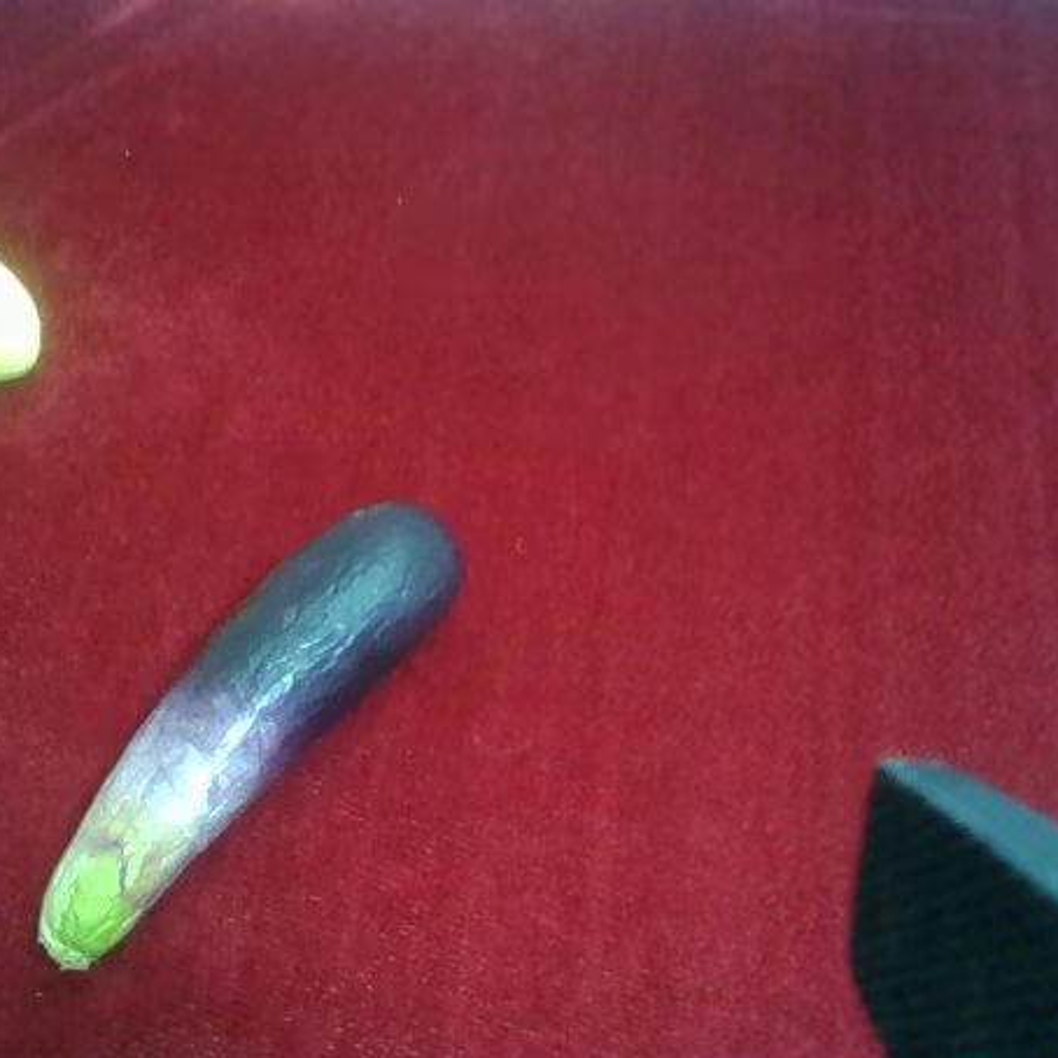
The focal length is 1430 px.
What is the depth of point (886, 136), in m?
0.520
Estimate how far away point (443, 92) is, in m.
0.543
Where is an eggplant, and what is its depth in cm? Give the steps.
Pixel: (259, 711)
Opposite edges: (40, 914), (432, 519)
Size in pixels = sqrt((432 - 40)^2 + (914 - 519)^2) = 556 px
Real size: about 14.6 cm
Distance from the camera = focal length * real size / size in pixels = 1430 * 14.6 / 556 = 37.6 cm
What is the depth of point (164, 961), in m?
0.362
